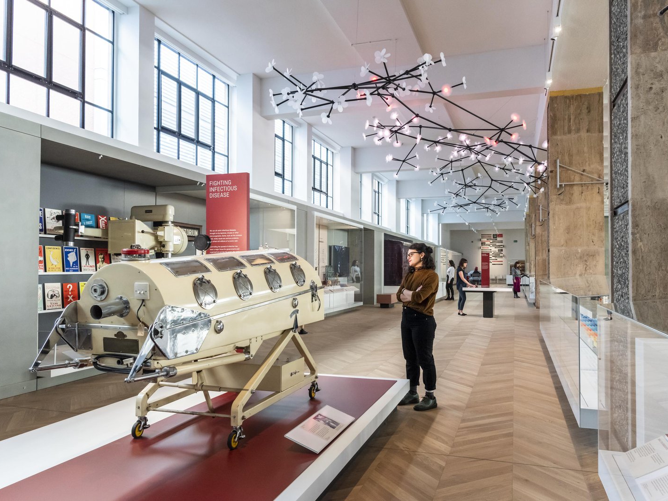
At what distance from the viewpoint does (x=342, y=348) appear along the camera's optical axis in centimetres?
796

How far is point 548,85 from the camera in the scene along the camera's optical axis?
8.62 metres

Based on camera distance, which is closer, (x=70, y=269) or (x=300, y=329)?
(x=70, y=269)

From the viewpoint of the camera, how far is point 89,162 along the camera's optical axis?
6.00m

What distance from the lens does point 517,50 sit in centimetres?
922

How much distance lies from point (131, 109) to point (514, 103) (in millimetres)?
9619

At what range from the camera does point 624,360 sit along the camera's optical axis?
2.23 meters

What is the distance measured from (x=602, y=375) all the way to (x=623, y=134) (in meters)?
1.49

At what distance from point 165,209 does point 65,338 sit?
3807mm

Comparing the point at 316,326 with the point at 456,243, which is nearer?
the point at 316,326

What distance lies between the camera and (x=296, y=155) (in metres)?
14.0

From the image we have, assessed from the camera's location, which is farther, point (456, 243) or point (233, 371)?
point (456, 243)

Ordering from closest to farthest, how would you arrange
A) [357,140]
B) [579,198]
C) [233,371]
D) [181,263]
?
[181,263] < [233,371] < [579,198] < [357,140]

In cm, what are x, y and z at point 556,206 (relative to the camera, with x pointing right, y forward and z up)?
(420, 901, 83)

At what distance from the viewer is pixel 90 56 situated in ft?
24.7

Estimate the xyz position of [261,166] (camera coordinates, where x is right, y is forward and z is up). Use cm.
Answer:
(-172, 1122, 198)

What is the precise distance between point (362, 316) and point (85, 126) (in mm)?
8257

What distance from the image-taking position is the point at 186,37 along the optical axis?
29.8 ft

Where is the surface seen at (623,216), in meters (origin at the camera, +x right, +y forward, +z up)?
(1.81, 2.98, 0.21)

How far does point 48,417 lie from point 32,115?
3.41m

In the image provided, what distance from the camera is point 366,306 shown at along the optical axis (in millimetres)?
16189

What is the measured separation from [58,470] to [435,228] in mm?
32043

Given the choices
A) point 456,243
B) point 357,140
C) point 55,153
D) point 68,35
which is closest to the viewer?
point 55,153
